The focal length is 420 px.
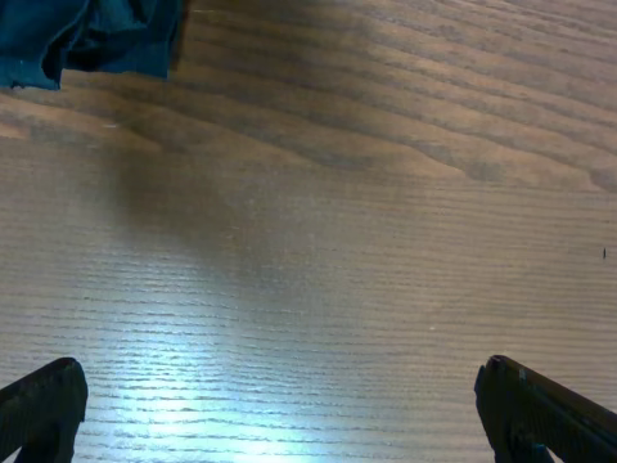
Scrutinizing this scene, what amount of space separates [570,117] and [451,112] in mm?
75

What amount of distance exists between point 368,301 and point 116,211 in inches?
5.31

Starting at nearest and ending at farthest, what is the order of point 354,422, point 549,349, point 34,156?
point 34,156
point 354,422
point 549,349

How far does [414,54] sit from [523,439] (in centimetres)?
19.5

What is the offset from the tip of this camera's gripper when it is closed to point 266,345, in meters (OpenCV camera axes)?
(-0.015, 0.024, 0.117)

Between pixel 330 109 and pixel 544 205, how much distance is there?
0.136 meters

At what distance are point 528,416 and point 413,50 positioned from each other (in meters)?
0.194

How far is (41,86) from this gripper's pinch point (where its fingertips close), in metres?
0.121

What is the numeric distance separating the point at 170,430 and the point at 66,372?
0.139 meters

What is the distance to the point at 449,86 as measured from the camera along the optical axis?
229mm

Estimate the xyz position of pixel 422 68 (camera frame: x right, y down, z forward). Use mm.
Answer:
(60, -86, 225)

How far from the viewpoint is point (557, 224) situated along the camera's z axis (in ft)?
0.815

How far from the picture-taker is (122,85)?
191 mm

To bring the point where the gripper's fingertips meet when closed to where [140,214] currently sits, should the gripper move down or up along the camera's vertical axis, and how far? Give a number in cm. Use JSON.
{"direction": "up", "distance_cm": 4.2}

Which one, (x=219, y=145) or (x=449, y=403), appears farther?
(x=449, y=403)

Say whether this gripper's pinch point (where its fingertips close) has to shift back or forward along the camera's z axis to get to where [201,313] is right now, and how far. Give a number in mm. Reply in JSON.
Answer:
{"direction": "forward", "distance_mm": 109}

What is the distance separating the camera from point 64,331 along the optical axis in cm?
19.0

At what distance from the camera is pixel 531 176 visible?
0.798ft

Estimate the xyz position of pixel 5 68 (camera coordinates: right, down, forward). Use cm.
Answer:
(-9.5, -5.1, 12.4)

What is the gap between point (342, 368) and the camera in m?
0.222

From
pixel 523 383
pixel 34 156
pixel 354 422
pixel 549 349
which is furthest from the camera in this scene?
pixel 549 349

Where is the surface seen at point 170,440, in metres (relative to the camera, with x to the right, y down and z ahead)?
(-0.069, 0.104, 0.203)

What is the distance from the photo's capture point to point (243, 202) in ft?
0.678

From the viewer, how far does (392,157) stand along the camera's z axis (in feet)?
0.733

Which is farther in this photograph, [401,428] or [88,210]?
[401,428]

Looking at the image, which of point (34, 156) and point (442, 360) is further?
point (442, 360)

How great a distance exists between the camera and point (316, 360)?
21.9 centimetres
